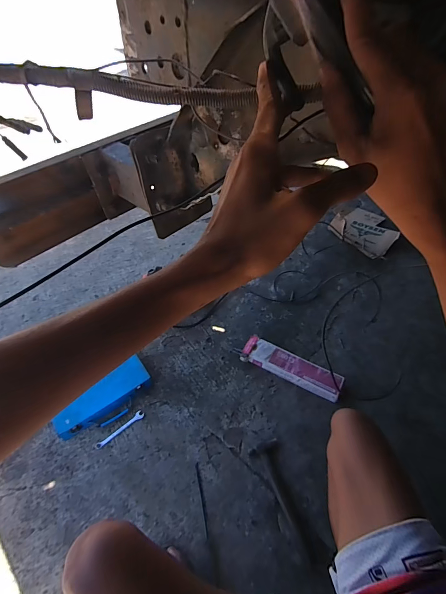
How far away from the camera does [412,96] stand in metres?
0.185

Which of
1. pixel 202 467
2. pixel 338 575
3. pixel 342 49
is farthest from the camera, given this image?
pixel 202 467

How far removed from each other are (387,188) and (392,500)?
56.1cm

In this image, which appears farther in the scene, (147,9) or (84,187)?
(84,187)

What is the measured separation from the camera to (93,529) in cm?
39.6

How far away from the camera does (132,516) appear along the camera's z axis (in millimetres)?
783

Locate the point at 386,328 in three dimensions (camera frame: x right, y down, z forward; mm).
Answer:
(541, 106, 1057)

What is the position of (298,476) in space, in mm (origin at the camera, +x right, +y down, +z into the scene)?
(193, 458, 815)

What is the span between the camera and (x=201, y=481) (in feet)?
2.713

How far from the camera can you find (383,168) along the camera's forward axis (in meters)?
0.220

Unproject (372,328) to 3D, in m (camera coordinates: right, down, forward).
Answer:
(0.502, 0.106, 1.075)

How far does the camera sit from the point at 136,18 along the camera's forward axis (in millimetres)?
431

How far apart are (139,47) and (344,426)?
76.7cm

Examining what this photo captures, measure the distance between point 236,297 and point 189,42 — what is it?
923mm

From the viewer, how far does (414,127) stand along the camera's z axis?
19.4 centimetres

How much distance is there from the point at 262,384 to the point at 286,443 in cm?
18.9

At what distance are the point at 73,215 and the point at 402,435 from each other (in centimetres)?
100.9

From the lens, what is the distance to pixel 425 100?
0.187m

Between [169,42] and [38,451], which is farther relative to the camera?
[38,451]

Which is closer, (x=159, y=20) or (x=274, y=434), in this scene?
(x=159, y=20)

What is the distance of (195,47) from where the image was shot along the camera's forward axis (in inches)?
15.51

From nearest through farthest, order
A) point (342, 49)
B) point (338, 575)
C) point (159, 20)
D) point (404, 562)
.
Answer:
1. point (342, 49)
2. point (159, 20)
3. point (404, 562)
4. point (338, 575)

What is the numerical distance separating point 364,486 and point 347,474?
40 mm
